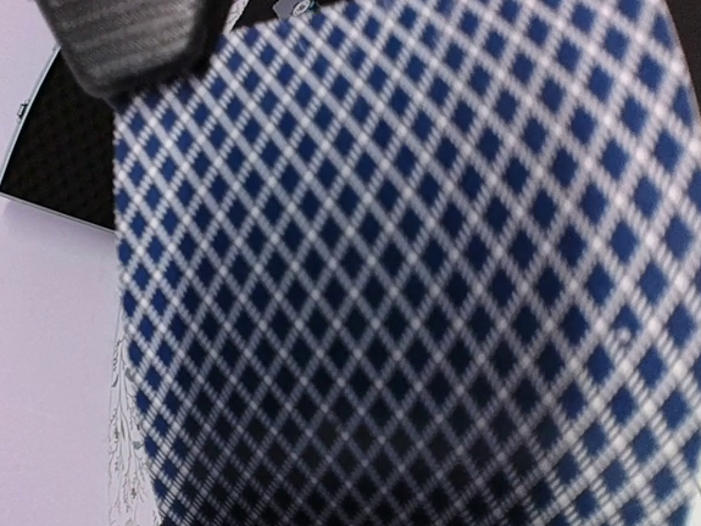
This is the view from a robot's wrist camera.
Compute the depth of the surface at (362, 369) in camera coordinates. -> About 4.7 cm from the camera.
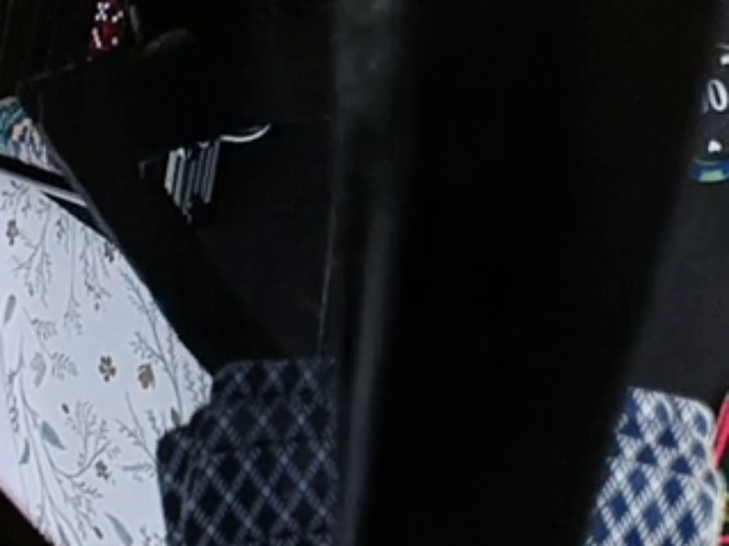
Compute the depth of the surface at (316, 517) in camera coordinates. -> About 7.2 cm from the camera.
